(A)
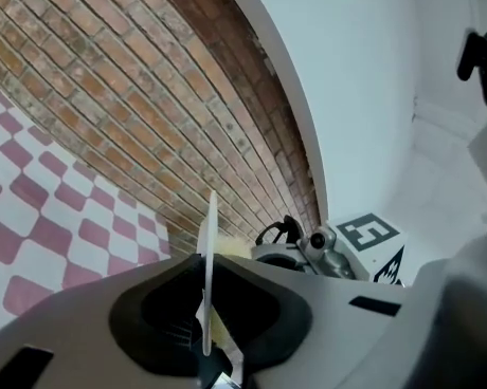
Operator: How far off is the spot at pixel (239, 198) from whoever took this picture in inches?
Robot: The spot at pixel (239, 198) lies at roughly 29.9 inches from the camera.
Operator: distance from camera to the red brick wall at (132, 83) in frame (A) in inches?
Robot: The red brick wall at (132, 83) in frame (A) lies at roughly 12.0 inches from the camera.
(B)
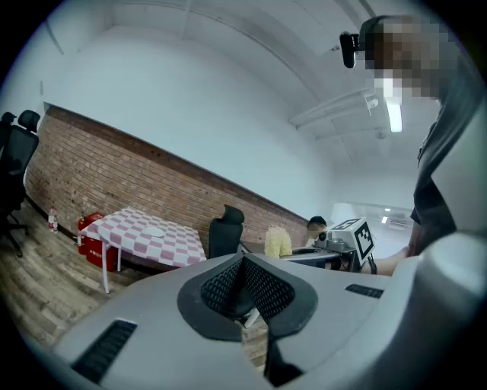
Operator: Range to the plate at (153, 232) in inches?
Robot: The camera's distance to the plate at (153, 232) comes out to 29.0 inches.
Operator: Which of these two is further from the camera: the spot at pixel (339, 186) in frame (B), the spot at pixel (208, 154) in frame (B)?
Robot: Between the spot at pixel (339, 186) in frame (B) and the spot at pixel (208, 154) in frame (B), the more distant from the lens is the spot at pixel (339, 186) in frame (B).
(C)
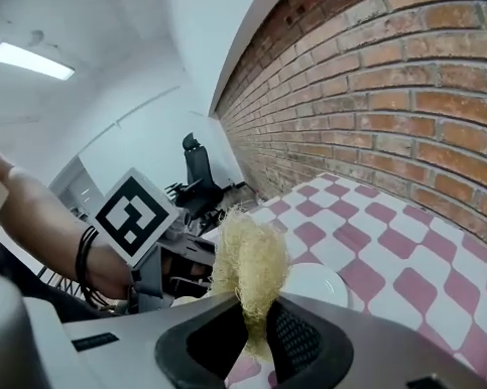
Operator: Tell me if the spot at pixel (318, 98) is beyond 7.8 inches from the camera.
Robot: Yes.
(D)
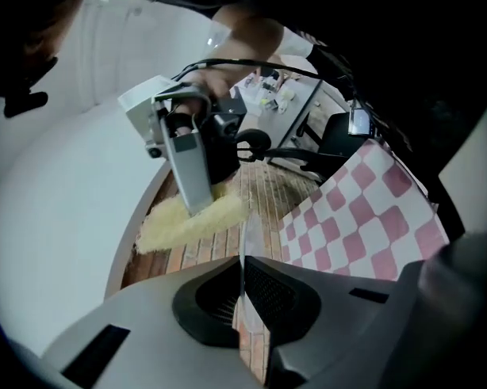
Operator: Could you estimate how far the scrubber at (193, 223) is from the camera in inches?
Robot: Looking through the camera, the scrubber at (193, 223) is about 3.4 inches away.
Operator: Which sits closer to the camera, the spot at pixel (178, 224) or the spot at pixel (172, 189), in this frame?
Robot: Of the two, the spot at pixel (178, 224) and the spot at pixel (172, 189), the one nearest the camera is the spot at pixel (178, 224).
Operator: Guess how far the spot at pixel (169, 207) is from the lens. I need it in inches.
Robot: The image puts the spot at pixel (169, 207) at a depth of 3.9 inches.
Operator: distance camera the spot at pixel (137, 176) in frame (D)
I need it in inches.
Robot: The spot at pixel (137, 176) in frame (D) sits 15.8 inches from the camera.
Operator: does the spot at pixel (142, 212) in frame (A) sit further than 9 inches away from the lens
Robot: Yes.
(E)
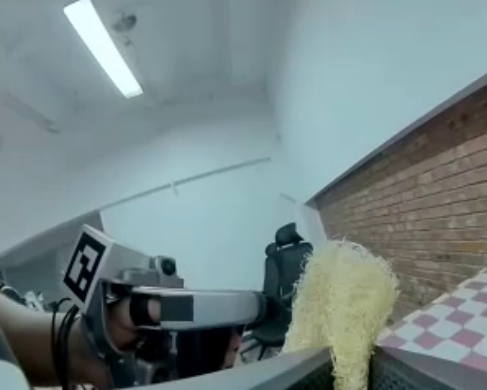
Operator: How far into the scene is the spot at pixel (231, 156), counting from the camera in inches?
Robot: From the viewpoint of this photo, the spot at pixel (231, 156) is 132.8 inches away.
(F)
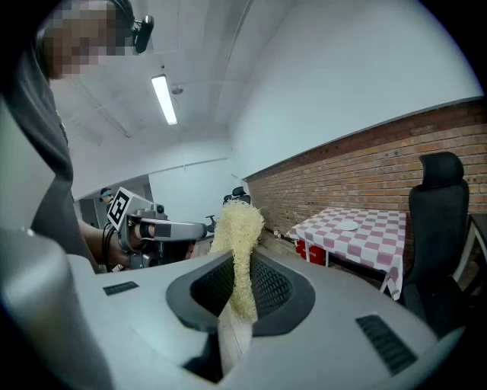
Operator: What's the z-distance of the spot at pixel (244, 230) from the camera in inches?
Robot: The spot at pixel (244, 230) sits 3.7 inches from the camera.
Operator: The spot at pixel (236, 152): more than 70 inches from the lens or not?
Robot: Yes.
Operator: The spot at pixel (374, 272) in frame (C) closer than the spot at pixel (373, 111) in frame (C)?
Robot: Yes.
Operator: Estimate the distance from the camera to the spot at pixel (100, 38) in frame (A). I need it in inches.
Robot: Along the camera's viewing axis, the spot at pixel (100, 38) in frame (A) is 7.3 inches out.
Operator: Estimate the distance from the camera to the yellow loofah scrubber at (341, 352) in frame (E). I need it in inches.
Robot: The yellow loofah scrubber at (341, 352) in frame (E) sits 3.0 inches from the camera.
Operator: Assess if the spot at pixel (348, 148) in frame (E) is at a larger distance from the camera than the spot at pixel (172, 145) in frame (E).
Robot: No.
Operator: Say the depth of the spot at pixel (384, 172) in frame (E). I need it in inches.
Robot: By my estimate, the spot at pixel (384, 172) in frame (E) is 52.1 inches from the camera.
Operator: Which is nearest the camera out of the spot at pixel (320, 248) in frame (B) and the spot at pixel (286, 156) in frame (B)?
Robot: From the camera's viewpoint, the closer of the spot at pixel (320, 248) in frame (B) and the spot at pixel (286, 156) in frame (B) is the spot at pixel (320, 248) in frame (B).
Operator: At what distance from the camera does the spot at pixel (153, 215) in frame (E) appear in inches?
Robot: Seen from the camera, the spot at pixel (153, 215) in frame (E) lies at a depth of 129.1 inches.
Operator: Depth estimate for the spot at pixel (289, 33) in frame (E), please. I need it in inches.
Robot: Looking through the camera, the spot at pixel (289, 33) in frame (E) is about 79.9 inches away.
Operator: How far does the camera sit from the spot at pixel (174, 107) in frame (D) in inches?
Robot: The distance from the camera to the spot at pixel (174, 107) in frame (D) is 3.8 inches.
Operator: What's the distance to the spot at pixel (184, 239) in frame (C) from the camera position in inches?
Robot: The depth of the spot at pixel (184, 239) in frame (C) is 6.5 inches.
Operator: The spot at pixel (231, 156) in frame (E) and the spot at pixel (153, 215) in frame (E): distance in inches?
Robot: The 3D distance between the spot at pixel (231, 156) in frame (E) and the spot at pixel (153, 215) in frame (E) comes to 48.1 inches.
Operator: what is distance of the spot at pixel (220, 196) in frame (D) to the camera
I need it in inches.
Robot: Along the camera's viewing axis, the spot at pixel (220, 196) in frame (D) is 4.2 inches out.
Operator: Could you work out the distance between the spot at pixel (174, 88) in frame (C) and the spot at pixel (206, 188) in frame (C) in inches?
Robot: The spot at pixel (174, 88) in frame (C) and the spot at pixel (206, 188) in frame (C) sit about 80.1 inches from each other.
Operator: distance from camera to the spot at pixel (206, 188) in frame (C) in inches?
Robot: In camera coordinates, the spot at pixel (206, 188) in frame (C) has a depth of 70.1 inches.
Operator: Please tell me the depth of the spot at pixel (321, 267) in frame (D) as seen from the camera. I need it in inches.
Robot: The camera's distance to the spot at pixel (321, 267) in frame (D) comes out to 14.2 inches.
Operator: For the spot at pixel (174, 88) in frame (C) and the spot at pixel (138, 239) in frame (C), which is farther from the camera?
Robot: Between the spot at pixel (174, 88) in frame (C) and the spot at pixel (138, 239) in frame (C), the more distant from the lens is the spot at pixel (174, 88) in frame (C).
